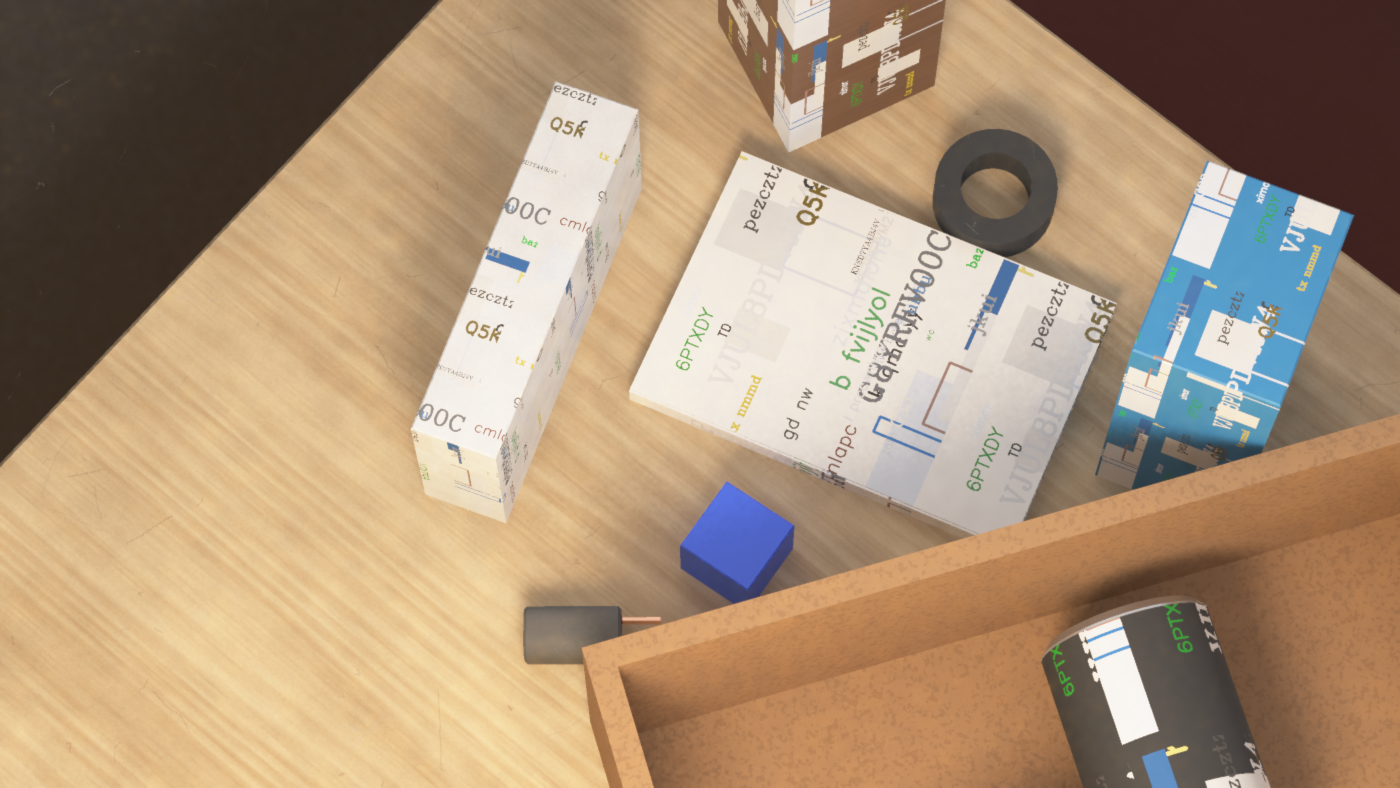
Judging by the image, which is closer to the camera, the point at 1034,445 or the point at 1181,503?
the point at 1181,503

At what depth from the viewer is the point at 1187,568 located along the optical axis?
1.740m

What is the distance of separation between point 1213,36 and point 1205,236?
925mm

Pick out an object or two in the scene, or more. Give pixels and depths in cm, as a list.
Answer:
- box (1222, 329): 161.6 cm

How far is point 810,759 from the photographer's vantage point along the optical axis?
5.658ft

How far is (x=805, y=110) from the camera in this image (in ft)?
5.845

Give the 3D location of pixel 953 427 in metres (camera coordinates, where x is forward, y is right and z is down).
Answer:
(1.764, 0.111, 0.015)

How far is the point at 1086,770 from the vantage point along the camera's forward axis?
167.4cm

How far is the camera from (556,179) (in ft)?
5.629

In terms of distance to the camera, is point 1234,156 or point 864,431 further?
point 1234,156

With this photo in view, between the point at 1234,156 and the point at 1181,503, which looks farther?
the point at 1234,156

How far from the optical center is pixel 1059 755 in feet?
5.659

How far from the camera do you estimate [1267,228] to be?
5.349 feet

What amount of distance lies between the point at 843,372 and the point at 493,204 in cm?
17.9

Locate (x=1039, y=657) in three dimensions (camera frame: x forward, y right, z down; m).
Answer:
(1.739, 0.147, 0.114)

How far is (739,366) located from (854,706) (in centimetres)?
16.1

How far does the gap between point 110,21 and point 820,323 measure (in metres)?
0.376

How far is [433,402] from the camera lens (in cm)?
168.3
